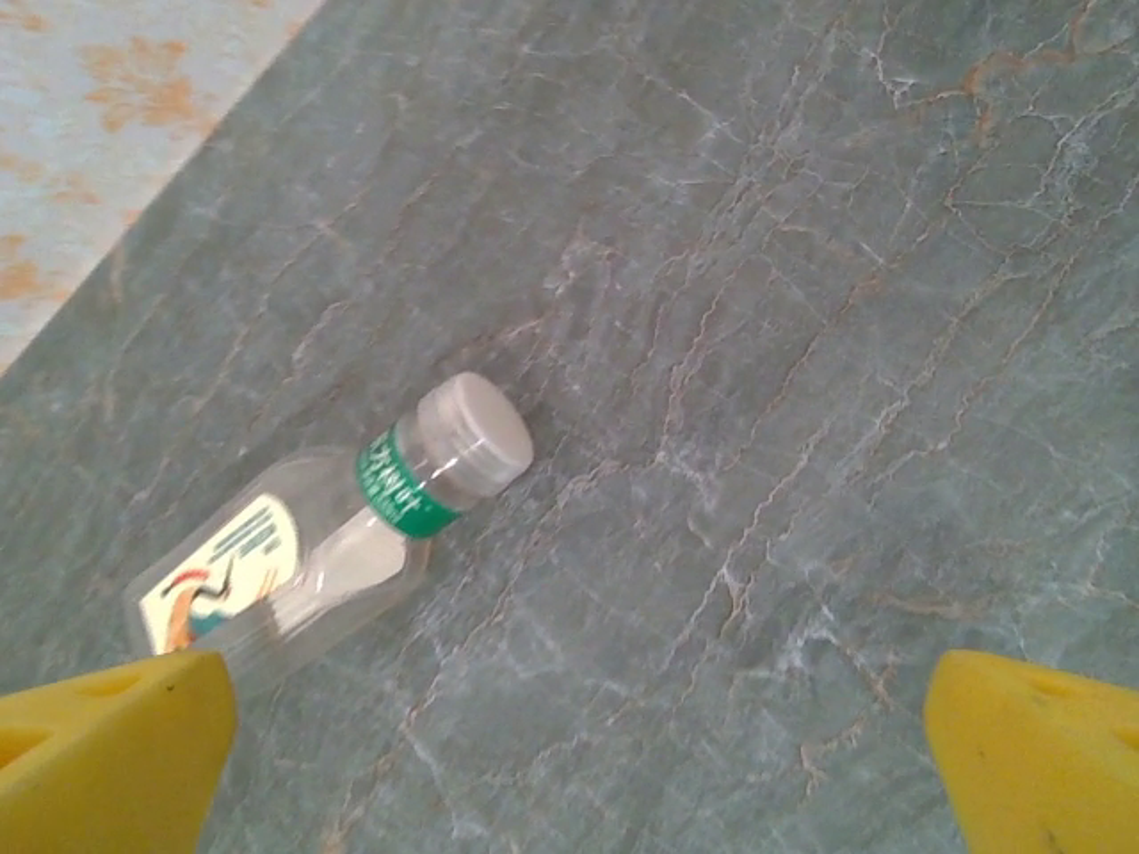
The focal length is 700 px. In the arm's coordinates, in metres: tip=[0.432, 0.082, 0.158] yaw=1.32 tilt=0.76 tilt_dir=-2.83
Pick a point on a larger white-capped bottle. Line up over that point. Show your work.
Larger white-capped bottle: at (323, 543)
Going straight down, the gripper lands at: (781, 601)
Error right in the picture ≈ -0.133 m
Error up in the picture ≈ 0.017 m
Picture right, in the arm's axes = (cos(yaw), sin(yaw)) = (cos(1.32), sin(1.32)) = (0.248, 0.969)
Picture up, in the arm's axes = (-sin(yaw), cos(yaw)) = (-0.969, 0.248)
Move = error right * picture right + error up * picture up = -0.133 * (0.248, 0.969) + 0.017 * (-0.969, 0.248) = (-0.049, -0.125) m
Goal = tip + move = (0.432, 0.082) + (-0.049, -0.125) = (0.383, -0.043) m
Distance to move = sqrt((-0.049)^2 + (-0.125)^2) = 0.134 m
Lined up to begin with (within 0.02 m)? 0.134 >= 0.02, so no
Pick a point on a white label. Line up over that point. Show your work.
White label: at (246, 559)
Going straight down, the gripper lands at: (781, 601)
Error right in the picture ≈ -0.163 m
Error up in the picture ≈ 0.012 m
Picture right, in the arm's axes = (cos(yaw), sin(yaw)) = (cos(1.32), sin(1.32)) = (0.248, 0.969)
Picture up, in the arm's axes = (-sin(yaw), cos(yaw)) = (-0.969, 0.248)
Move = error right * picture right + error up * picture up = -0.163 * (0.248, 0.969) + 0.012 * (-0.969, 0.248) = (-0.052, -0.155) m
Goal = tip + move = (0.432, 0.082) + (-0.052, -0.155) = (0.380, -0.073) m
Distance to move = sqrt((-0.052)^2 + (-0.155)^2) = 0.163 m
Lined up to begin with (within 0.02 m)? 0.163 >= 0.02, so no
